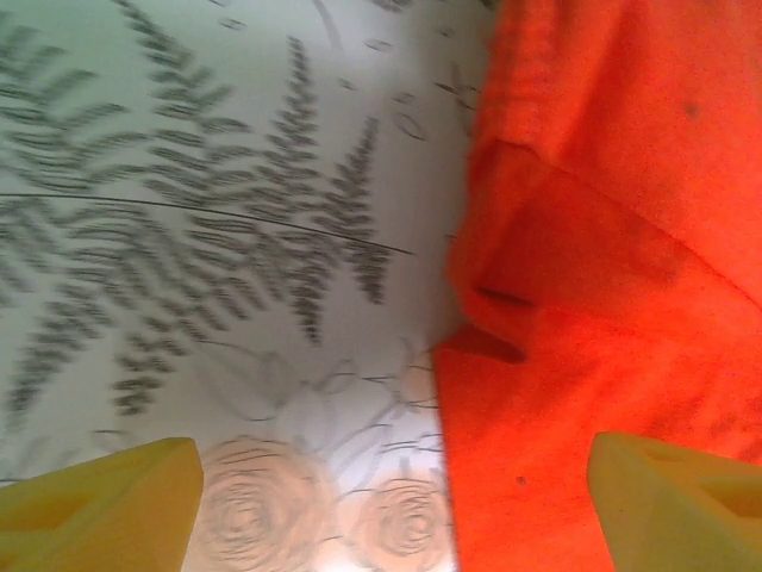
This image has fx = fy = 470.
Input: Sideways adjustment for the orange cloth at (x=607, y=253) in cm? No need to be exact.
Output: The left/right gap between the gripper fingers and the orange cloth measures 5 centimeters right.
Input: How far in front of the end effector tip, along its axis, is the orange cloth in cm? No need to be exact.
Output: Looking down the gripper's axis, the fingertips are behind the orange cloth by 4 centimeters.
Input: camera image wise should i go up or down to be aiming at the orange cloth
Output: To point straight at the orange cloth, the robot's hand shifts in its camera picture up.
